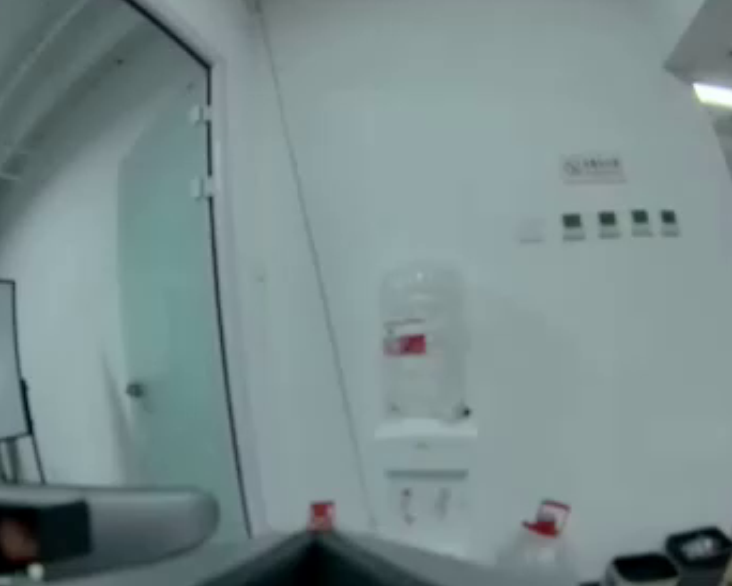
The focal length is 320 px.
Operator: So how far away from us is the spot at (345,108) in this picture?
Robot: roughly 51.1 in
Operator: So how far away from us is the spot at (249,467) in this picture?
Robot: roughly 36.0 in
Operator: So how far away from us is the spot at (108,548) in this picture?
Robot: roughly 2.3 in
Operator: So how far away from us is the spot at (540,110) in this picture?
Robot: roughly 44.3 in
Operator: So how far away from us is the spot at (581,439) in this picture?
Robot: roughly 36.9 in
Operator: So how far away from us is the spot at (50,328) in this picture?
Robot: roughly 65.7 in
